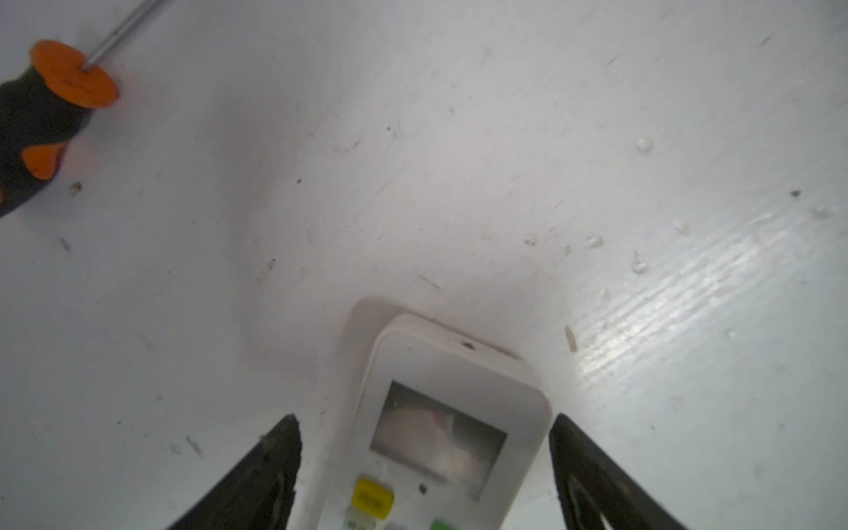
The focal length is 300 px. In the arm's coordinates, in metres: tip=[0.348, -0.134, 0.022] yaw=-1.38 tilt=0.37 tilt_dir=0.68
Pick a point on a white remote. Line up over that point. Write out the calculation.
White remote: at (441, 367)
Spot straight below the gripper: (419, 430)
Error right in the image ≈ 0.007 m
Error up in the image ≈ 0.022 m
Image right, in the arm's axes = (cos(yaw), sin(yaw)) = (cos(-1.38), sin(-1.38)) = (0.190, -0.982)
Image up, in the arm's axes = (-sin(yaw), cos(yaw)) = (0.982, 0.190)
Move = error right × image right + error up × image up = 0.007 × (0.190, -0.982) + 0.022 × (0.982, 0.190) = (0.023, -0.003) m
New position = tip + move = (0.348, -0.134) + (0.023, -0.003) = (0.371, -0.137) m
Length of the move = √(0.023² + (-0.003)²) = 0.023 m
Already lined up (within 0.02 m)? 0.023 ≥ 0.02, so no
